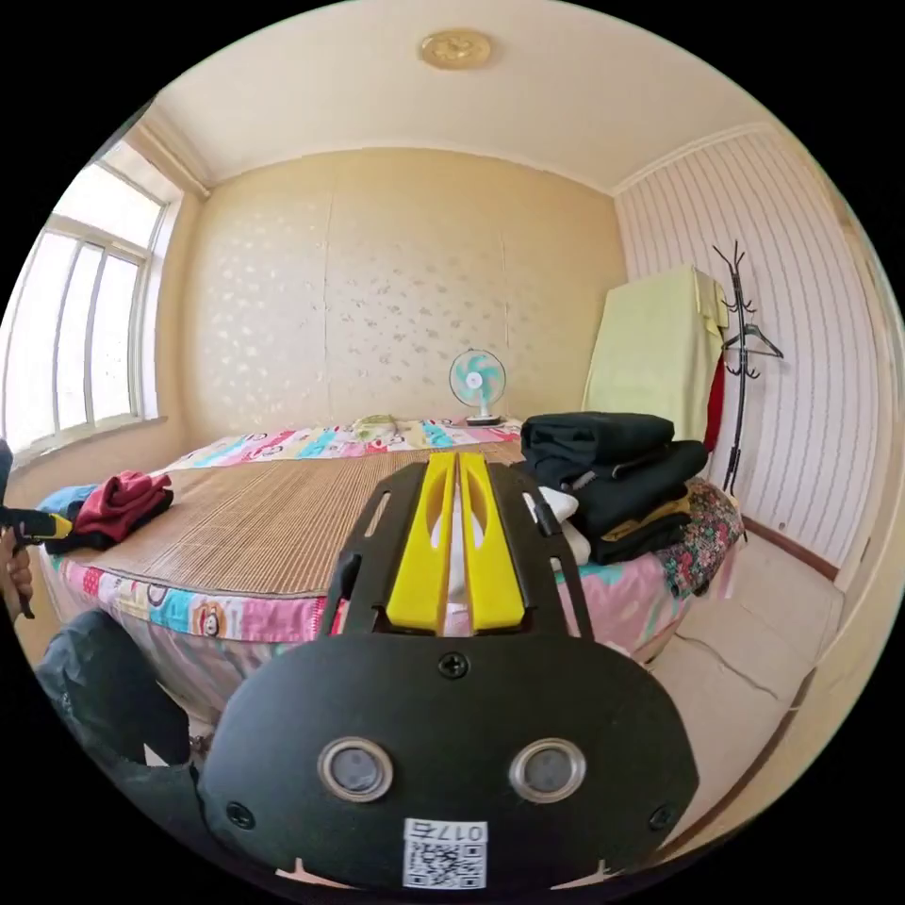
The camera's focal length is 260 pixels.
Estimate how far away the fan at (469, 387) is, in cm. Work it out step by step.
True size ≈ 37.3 cm
Edges: (451, 387), (504, 387)
Size in the image = 504 − 451 = 53 px
Depth = focal length × true size ÷ size in the image = 260 × 37.3 ÷ 53 = 183.0 cm
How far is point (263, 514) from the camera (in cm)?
63.1
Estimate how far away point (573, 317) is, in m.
1.887
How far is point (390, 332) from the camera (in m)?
1.806
